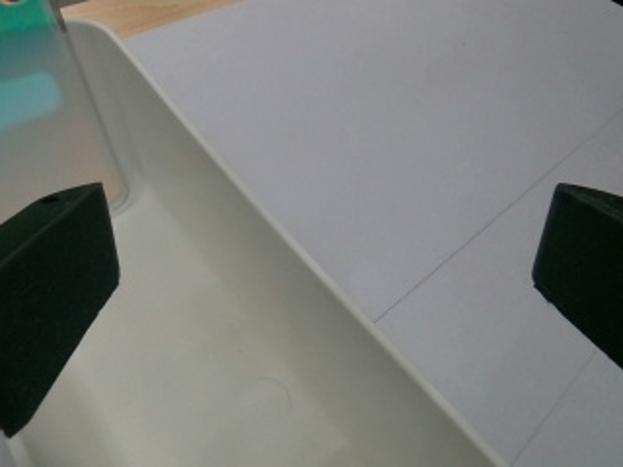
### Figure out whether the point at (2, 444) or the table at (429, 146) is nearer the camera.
point at (2, 444)

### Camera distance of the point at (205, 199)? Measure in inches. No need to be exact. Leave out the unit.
7

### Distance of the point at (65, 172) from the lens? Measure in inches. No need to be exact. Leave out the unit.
9

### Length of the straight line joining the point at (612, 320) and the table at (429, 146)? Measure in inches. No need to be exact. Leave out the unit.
10

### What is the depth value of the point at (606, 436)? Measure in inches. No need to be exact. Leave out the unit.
9

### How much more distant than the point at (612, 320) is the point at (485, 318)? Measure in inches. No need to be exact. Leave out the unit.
7

